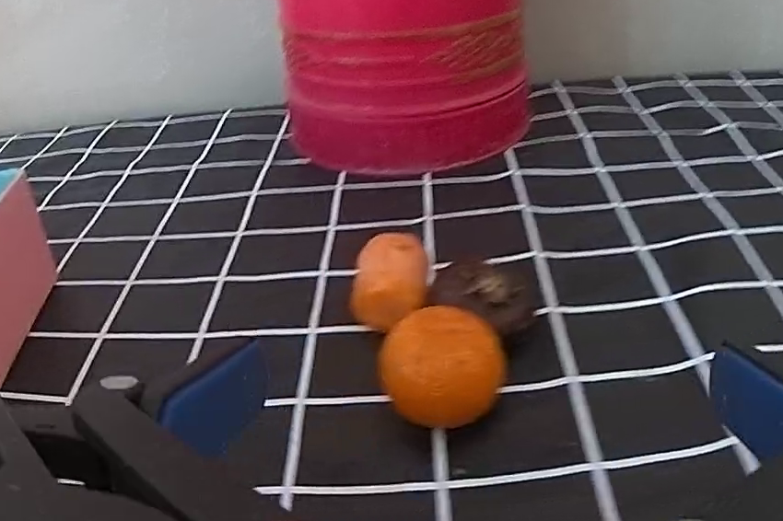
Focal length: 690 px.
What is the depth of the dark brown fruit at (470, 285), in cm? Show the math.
True span ~ 3.9 cm
Opposite edges: (436, 270), (533, 315)
Span in pixels = sqrt((533 - 436)**2 + (315 - 270)**2) = 107 px
Distance from the camera = focal length * true span / span in pixels = 690 * 3.9 / 107 = 25.1 cm
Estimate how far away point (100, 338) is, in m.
0.24
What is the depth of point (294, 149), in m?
0.40
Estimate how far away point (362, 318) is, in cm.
24.3
